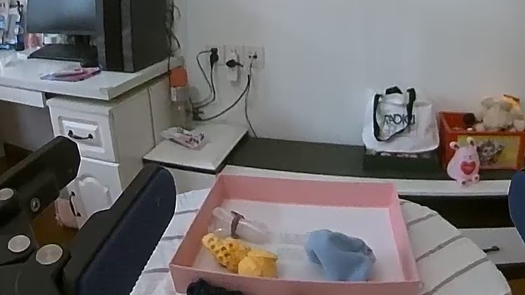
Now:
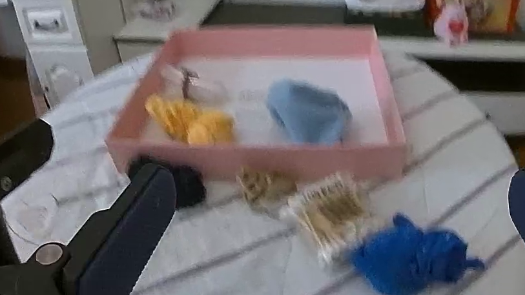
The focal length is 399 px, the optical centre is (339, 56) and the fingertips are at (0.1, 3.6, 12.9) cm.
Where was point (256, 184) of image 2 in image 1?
out of view
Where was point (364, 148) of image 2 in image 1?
[385, 284]
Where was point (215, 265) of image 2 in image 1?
out of view
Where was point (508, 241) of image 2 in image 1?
out of view
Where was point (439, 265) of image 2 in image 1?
out of view
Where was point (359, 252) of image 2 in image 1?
out of view
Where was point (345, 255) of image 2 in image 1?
out of view
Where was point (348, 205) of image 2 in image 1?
out of view
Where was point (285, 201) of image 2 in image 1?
out of view
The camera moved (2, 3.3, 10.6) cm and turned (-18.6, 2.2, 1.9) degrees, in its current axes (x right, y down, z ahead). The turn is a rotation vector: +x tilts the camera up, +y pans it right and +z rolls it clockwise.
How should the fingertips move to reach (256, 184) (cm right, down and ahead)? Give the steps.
Match in image 1: out of view, so can't triangulate
Estimated depth: about 32.3 cm
Right of the camera: about -7.1 cm
Down from the camera: about 11.0 cm
Offset = (right, down, depth) - fingertips = (-7.1, 11.0, 32.3) - (0.1, 3.6, 12.9) = (-7.2, 7.4, 19.4) cm
Between the fingers? no
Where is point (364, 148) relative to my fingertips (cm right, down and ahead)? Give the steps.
Match in image 1: (385, 284)
Lens distortion: too large to triangulate
Estimated depth: about 34.4 cm
Right of the camera: about 2.2 cm
Down from the camera: about 8.2 cm
Offset = (right, down, depth) - fingertips = (2.2, 8.2, 34.4) - (0.1, 3.6, 12.9) = (2.1, 4.6, 21.5) cm
Between the fingers? no
